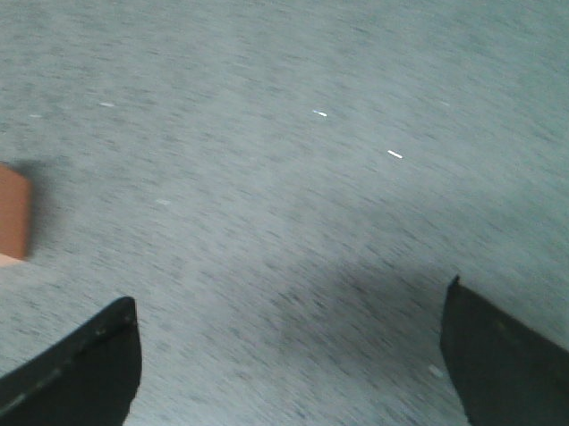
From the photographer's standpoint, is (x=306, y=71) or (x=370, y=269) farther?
(x=306, y=71)

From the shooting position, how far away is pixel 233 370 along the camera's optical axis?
26.5 cm

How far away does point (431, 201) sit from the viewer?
291mm

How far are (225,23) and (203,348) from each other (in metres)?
0.25

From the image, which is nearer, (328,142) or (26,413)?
(26,413)

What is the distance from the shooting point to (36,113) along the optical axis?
33.4 cm

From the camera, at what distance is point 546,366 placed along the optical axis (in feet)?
0.25

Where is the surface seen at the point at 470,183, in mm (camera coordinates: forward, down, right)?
(294, -20, 123)

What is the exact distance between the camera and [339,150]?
12.11 inches

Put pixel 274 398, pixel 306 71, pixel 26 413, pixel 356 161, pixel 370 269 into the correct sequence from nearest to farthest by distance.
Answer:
1. pixel 26 413
2. pixel 274 398
3. pixel 370 269
4. pixel 356 161
5. pixel 306 71

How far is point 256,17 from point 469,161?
0.20 m

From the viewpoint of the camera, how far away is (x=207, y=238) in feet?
0.96

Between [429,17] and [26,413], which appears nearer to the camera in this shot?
[26,413]

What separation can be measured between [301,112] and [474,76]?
0.13 meters

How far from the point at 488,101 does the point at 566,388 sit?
284 mm

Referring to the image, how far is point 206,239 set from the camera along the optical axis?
29.3cm

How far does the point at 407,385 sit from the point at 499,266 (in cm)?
9.2

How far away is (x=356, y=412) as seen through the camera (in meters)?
0.25

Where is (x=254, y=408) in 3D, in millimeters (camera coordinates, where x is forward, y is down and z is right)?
(258, 113, -17)

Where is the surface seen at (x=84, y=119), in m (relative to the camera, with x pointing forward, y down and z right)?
(0.330, -0.070, -0.150)

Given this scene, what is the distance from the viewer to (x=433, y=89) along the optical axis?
31.9 centimetres

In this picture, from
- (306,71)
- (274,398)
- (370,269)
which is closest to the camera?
(274,398)

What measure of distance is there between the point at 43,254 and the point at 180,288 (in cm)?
9.8
